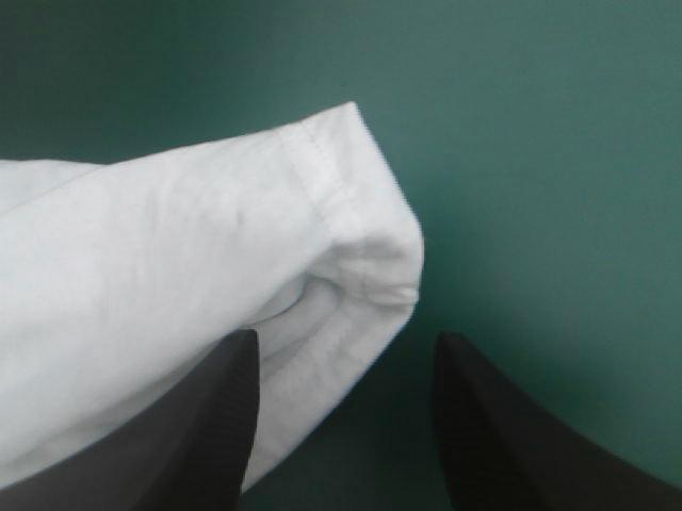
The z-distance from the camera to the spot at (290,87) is 14.7 centimeters.
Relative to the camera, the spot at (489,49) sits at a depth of 14.0 centimeters.
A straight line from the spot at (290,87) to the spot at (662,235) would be 10.4 centimeters long.
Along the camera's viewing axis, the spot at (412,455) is 13.9 centimeters out.
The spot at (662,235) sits 13.3 centimeters from the camera.
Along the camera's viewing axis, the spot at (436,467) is 13.8 centimeters out.
